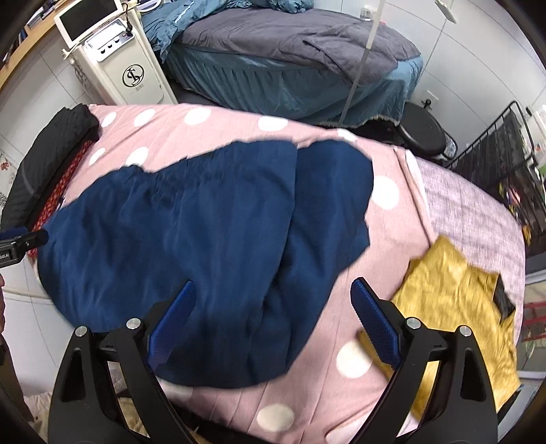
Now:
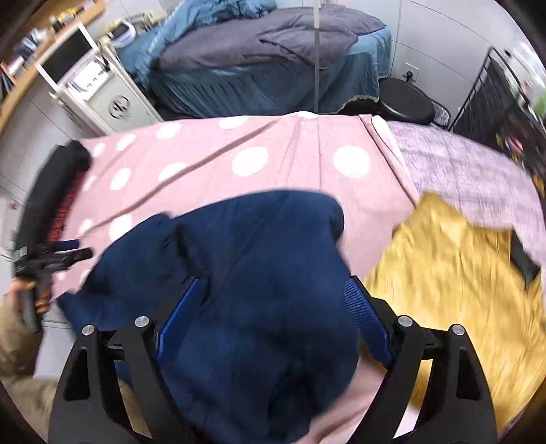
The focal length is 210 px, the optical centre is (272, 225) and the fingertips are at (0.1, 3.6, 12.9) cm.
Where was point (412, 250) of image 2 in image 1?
[426, 284]
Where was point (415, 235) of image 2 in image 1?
[430, 273]
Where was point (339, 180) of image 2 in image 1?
[372, 208]
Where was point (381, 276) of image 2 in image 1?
[402, 302]
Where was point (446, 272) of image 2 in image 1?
[447, 303]
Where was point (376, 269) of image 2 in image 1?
[399, 297]
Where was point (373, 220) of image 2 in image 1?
[396, 249]
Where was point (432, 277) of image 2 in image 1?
[437, 306]
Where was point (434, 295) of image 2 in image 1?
[437, 320]
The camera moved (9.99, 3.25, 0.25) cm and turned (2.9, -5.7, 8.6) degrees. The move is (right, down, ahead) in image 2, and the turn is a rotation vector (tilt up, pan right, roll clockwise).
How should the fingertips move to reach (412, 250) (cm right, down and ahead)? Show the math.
Same point in image 1: (426, 284)
Lens distortion: too large to triangulate
Depth ~ 22.2 cm
Right of the camera ~ 17.7 cm
Down from the camera ~ 3.2 cm
From the fingertips = (right, down, depth) - fingertips = (17.7, 3.2, 22.2) - (0.1, 3.6, 12.9) = (17.6, -0.4, 9.3) cm
Between the fingers? no
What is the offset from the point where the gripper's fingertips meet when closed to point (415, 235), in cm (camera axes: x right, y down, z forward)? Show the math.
Same point in image 1: (430, 273)
Lens distortion: too large to triangulate
Depth ~ 22.9 cm
Right of the camera ~ 18.8 cm
Down from the camera ~ 1.3 cm
From the fingertips = (right, down, depth) - fingertips = (18.8, 1.3, 22.9) - (0.1, 3.6, 12.9) = (18.7, -2.3, 10.0) cm
Between the fingers? no
